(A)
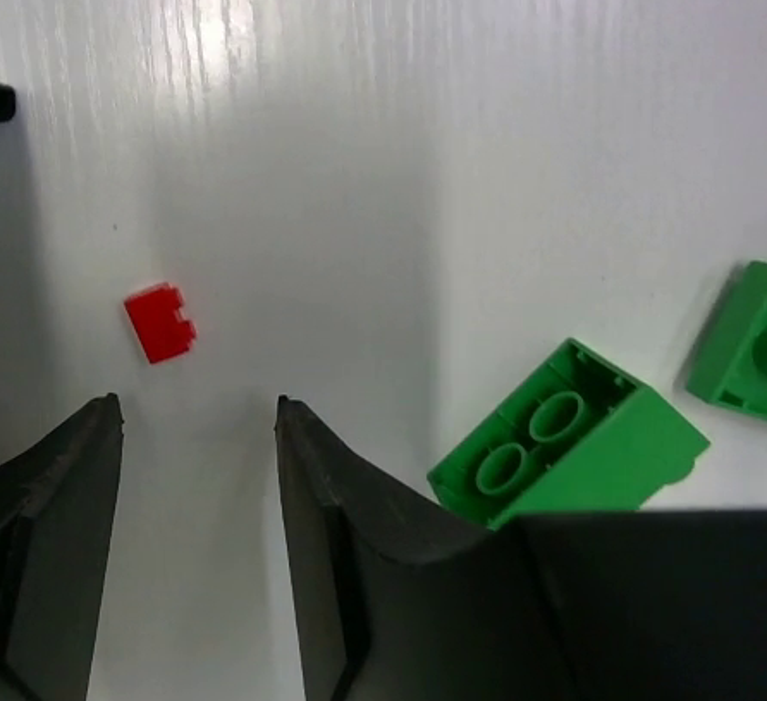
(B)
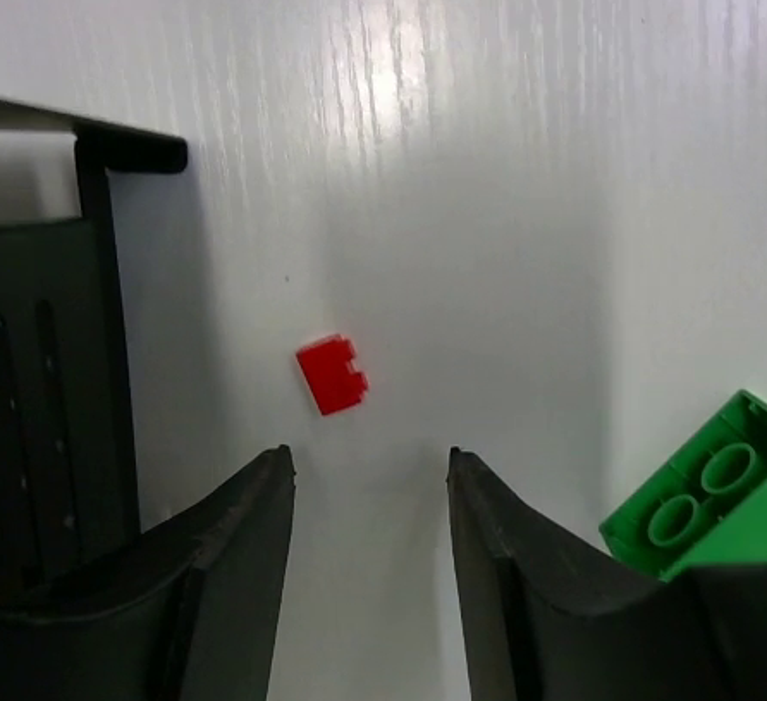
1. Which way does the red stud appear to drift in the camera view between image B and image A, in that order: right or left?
Left.
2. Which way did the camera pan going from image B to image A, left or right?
Right.
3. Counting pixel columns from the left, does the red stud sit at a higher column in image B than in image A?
Yes.
